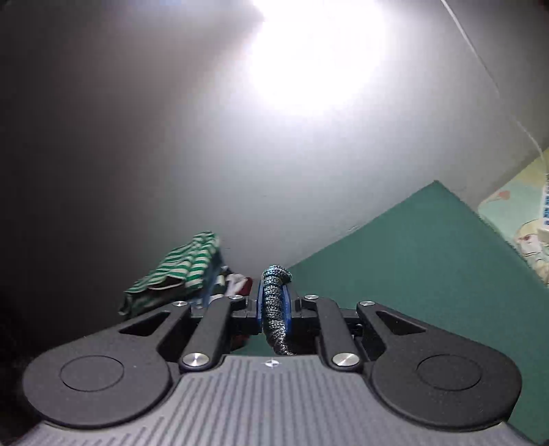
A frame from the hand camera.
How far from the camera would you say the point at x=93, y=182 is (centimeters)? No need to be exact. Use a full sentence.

In camera coordinates, the point at x=93, y=182 has a depth of 60 cm.

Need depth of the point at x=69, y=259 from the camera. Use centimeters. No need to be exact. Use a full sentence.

The point at x=69, y=259 has a depth from the camera of 73 cm.

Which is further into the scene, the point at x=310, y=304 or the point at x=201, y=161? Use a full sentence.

As for the point at x=310, y=304 and the point at x=201, y=161, the farther away is the point at x=201, y=161.

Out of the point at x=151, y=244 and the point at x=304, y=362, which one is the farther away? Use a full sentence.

Seen from the camera, of the point at x=151, y=244 and the point at x=304, y=362 the further one is the point at x=151, y=244.

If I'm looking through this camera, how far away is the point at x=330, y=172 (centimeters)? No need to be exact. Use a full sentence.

Seen from the camera, the point at x=330, y=172 lies at a depth of 55 cm.

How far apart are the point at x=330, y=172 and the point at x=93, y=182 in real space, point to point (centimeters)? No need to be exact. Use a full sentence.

Measured in 3D, the distance from the point at x=330, y=172 to the point at x=93, y=182 is 65 cm.

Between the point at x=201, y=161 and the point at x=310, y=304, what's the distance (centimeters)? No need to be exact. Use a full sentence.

The actual distance between the point at x=201, y=161 and the point at x=310, y=304 is close to 52 cm.

